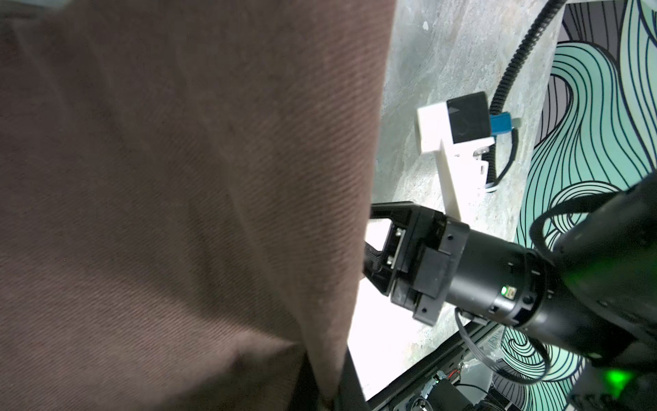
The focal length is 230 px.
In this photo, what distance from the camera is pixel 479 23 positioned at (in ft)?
0.88

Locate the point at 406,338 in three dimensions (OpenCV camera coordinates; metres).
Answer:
(0.129, 0.184, 0.358)

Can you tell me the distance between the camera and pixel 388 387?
1.196 feet

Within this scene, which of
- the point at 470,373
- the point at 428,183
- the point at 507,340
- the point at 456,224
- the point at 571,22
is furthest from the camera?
the point at 507,340

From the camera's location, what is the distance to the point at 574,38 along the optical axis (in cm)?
40.9

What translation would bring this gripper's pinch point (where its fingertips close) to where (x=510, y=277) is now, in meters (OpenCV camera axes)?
(0.123, -0.010, 0.057)

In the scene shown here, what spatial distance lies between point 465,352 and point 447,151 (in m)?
0.48

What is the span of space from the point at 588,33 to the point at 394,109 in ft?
1.48

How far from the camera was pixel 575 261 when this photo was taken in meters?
0.13

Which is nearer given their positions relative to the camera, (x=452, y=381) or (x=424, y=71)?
(x=424, y=71)

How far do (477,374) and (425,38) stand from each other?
64.4 cm

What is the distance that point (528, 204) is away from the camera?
1.664ft

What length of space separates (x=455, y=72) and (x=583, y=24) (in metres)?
0.35

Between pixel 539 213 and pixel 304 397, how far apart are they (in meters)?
0.64

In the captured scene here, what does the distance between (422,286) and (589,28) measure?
1.878ft

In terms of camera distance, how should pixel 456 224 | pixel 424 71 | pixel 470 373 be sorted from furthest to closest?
pixel 470 373, pixel 424 71, pixel 456 224

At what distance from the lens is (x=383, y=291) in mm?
169

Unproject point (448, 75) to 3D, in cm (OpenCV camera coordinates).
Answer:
(14.4, -14.6, 26.6)

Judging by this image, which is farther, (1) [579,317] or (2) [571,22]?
(2) [571,22]

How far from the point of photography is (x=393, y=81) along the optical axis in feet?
0.75

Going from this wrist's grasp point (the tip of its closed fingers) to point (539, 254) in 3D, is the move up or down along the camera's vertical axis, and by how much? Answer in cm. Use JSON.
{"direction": "up", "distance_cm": 2.3}

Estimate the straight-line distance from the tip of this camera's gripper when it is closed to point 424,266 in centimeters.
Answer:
8.2

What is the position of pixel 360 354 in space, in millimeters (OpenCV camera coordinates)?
(50, 180, 310)

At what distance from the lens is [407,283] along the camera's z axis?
0.518 ft

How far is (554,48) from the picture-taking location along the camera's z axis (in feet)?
1.21
